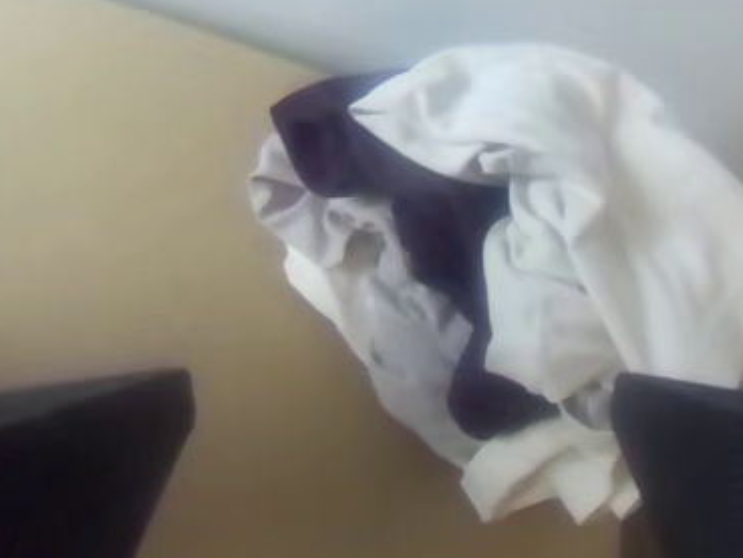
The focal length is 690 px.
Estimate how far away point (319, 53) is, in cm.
75.7
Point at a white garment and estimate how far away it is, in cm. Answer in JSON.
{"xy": [651, 274], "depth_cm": 32.3}
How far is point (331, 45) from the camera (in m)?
0.746
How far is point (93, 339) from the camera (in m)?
0.411
